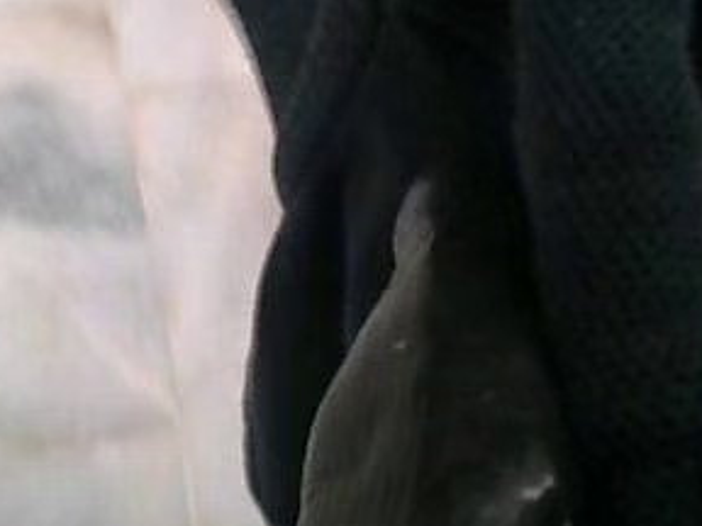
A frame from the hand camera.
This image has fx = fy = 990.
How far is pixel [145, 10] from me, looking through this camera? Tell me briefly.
Its depth is about 89.5 centimeters.
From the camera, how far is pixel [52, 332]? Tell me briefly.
The depth is 80.2 centimeters.
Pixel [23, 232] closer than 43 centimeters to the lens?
No.
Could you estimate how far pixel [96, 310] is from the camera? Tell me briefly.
81.1 centimeters.
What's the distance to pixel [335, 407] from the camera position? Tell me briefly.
About 6.4 centimeters from the camera.
